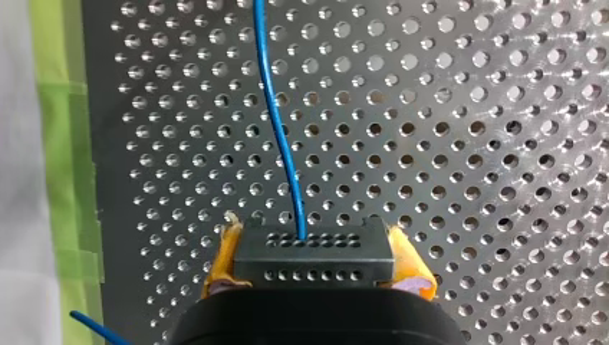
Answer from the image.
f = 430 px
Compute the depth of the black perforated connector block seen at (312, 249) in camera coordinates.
0.119 m.
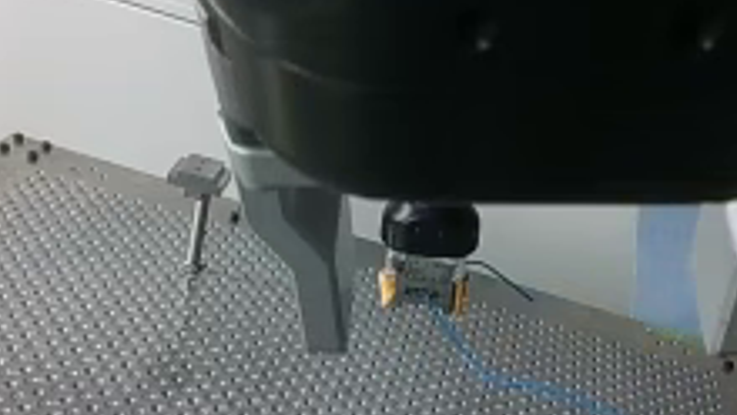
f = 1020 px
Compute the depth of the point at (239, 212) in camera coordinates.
1.072 m.
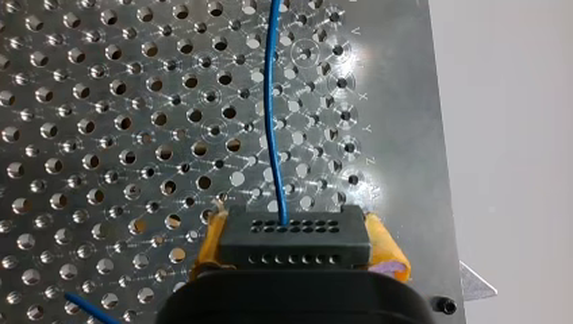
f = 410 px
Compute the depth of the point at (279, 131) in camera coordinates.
0.244 m.
